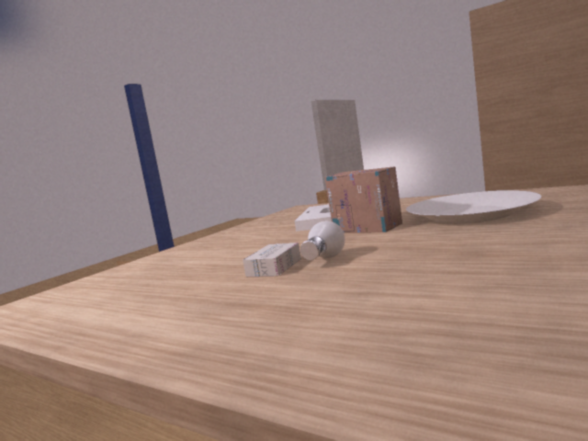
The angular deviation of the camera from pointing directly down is 81°.
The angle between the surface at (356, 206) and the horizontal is 90°.
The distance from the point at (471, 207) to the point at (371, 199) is 20 centimetres.
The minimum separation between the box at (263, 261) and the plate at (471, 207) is 21 centimetres.
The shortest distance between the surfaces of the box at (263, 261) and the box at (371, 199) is 15 centimetres.
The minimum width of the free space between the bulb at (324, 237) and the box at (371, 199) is 11 centimetres.
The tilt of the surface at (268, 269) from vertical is 0°.
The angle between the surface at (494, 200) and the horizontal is 23°.
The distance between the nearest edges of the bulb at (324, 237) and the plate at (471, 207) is 15 centimetres.
